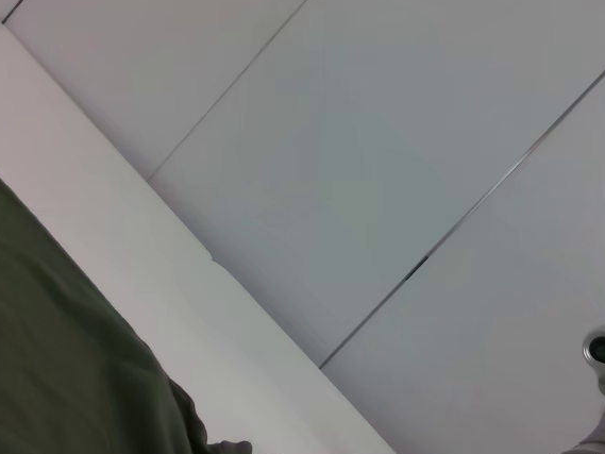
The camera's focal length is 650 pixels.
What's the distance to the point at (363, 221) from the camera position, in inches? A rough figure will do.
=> 34 in
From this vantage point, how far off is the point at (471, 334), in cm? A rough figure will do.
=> 81 cm
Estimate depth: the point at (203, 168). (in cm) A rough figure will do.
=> 95 cm
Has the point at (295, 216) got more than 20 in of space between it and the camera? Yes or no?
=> yes
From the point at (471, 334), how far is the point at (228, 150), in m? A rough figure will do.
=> 0.43 m
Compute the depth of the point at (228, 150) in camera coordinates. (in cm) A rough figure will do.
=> 95 cm
